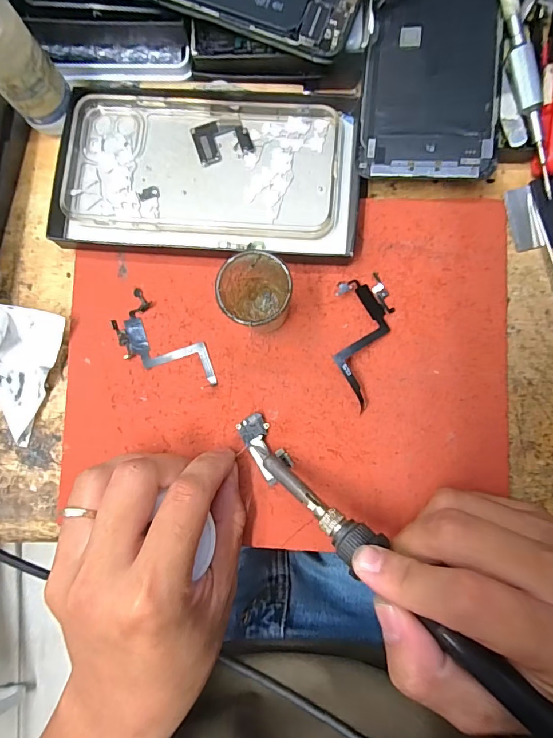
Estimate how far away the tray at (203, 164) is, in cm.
25.2
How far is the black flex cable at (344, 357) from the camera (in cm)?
24.0
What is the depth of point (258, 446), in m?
0.240
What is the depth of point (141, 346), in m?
0.249
